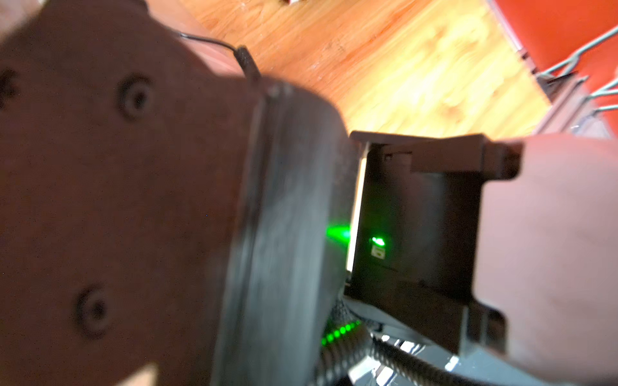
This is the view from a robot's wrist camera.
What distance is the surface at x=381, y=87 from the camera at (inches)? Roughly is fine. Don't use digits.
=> eleven inches
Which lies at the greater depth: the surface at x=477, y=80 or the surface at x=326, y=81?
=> the surface at x=477, y=80
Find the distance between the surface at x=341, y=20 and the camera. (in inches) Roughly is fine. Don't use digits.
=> eleven inches
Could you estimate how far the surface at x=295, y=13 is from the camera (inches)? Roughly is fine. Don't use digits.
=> ten inches
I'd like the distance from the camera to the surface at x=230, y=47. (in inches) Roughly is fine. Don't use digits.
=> nine inches
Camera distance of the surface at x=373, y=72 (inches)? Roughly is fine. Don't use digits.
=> eleven inches
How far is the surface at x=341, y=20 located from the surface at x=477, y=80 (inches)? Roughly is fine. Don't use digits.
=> nine inches
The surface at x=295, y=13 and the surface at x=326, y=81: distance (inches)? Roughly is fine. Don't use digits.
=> three inches
